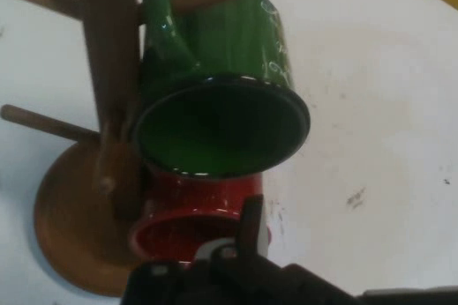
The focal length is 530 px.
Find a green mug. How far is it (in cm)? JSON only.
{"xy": [222, 115], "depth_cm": 30.5}
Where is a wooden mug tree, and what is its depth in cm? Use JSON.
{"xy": [89, 195], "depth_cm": 43.9}
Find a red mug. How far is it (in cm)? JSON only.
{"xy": [189, 212], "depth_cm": 33.1}
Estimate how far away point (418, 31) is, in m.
0.64
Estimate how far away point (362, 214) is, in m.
0.50
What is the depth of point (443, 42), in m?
0.64
